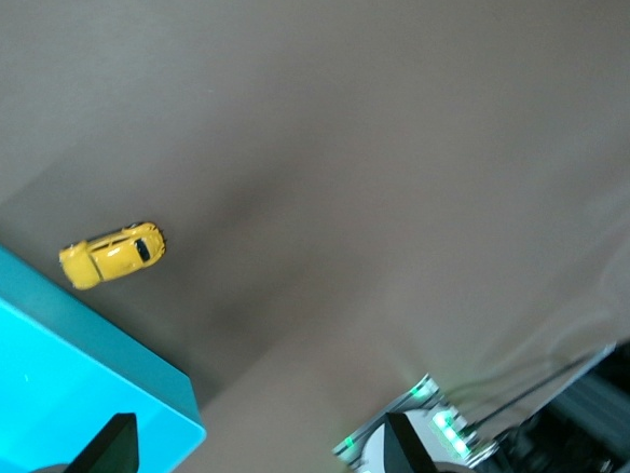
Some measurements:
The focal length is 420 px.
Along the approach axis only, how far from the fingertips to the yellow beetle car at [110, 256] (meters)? approx. 0.269 m
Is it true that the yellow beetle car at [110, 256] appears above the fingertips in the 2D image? yes
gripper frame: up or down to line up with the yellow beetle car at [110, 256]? up
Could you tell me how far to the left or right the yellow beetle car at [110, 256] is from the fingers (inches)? left 6.8 in
